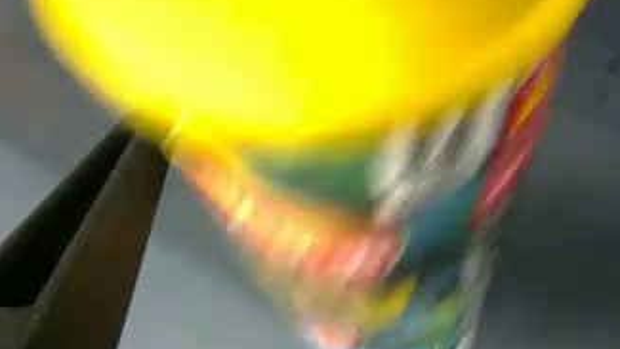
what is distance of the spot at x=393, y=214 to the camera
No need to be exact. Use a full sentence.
The distance between the camera and the spot at x=393, y=214 comes out to 8 cm.
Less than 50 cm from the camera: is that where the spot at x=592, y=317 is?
yes
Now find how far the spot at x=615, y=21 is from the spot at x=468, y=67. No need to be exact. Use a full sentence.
A string stretched from the spot at x=468, y=67 to the spot at x=615, y=21 would measure 22 cm.
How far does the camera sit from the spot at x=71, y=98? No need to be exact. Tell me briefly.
The depth at the spot at x=71, y=98 is 35 cm.
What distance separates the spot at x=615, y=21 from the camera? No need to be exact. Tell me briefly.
The depth at the spot at x=615, y=21 is 25 cm.
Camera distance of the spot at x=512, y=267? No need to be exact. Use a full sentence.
The spot at x=512, y=267 has a depth from the camera of 26 cm.
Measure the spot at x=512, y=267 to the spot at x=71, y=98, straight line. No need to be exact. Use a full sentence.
The spot at x=512, y=267 and the spot at x=71, y=98 sit about 24 cm from each other.
